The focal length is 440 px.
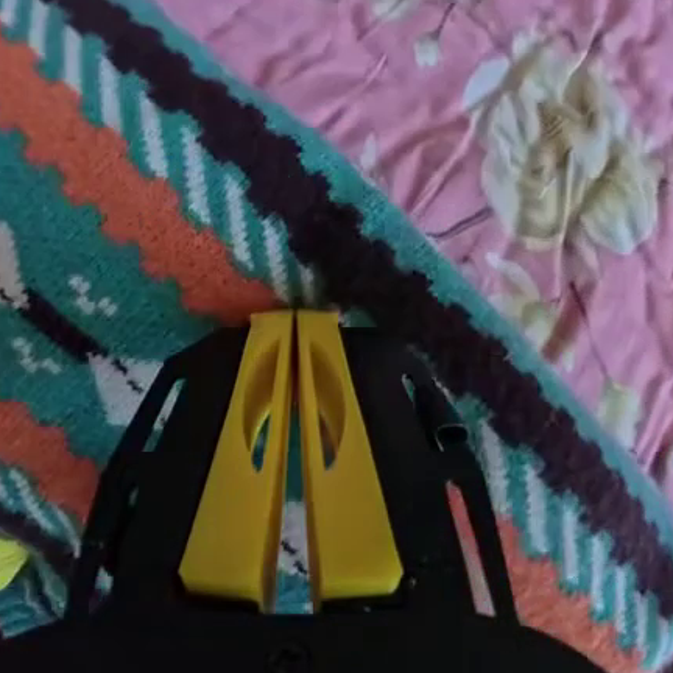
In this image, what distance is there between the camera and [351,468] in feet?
0.25

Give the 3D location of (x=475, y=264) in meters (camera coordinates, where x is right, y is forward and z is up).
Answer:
(0.071, 0.215, 0.036)

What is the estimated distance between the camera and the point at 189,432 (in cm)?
8.1

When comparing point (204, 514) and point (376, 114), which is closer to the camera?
point (204, 514)

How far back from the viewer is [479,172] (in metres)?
0.22

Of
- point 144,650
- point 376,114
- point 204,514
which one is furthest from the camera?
point 376,114

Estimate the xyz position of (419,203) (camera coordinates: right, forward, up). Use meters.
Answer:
(0.042, 0.210, 0.066)

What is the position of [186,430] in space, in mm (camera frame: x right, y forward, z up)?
(-29, 81, -19)

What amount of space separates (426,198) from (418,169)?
0.054ft

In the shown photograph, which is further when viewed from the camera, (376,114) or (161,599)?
(376,114)

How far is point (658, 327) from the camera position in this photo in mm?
243

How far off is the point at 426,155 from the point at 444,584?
0.673ft

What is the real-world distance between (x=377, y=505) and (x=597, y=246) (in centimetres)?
23.8

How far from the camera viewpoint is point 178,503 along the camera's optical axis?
0.07 meters

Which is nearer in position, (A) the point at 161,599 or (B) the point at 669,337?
(A) the point at 161,599

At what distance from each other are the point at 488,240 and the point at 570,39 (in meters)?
0.18

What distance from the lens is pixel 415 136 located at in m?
0.21

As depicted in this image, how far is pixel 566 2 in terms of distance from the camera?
24.2 centimetres

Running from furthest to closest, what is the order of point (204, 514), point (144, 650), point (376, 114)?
point (376, 114) → point (204, 514) → point (144, 650)

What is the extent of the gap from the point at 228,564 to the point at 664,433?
29.6 cm

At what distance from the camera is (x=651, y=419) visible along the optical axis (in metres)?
0.24

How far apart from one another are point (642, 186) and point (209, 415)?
308 millimetres

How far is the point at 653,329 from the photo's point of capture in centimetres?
24.2
